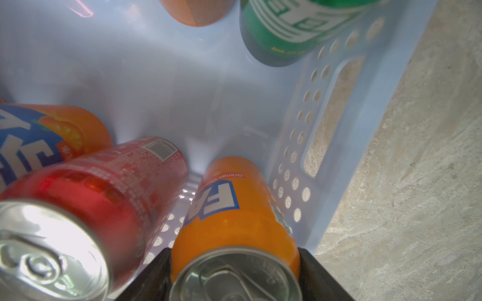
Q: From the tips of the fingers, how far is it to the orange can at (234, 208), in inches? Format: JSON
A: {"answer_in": 1.2}
